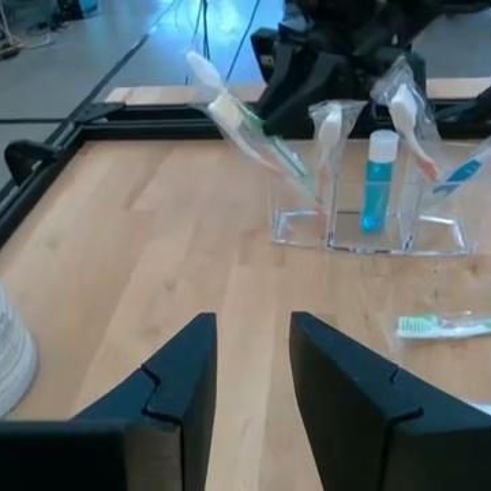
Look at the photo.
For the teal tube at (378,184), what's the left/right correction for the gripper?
13.7 cm right, more or less.
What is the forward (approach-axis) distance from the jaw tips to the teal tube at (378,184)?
Something like 28.7 cm.
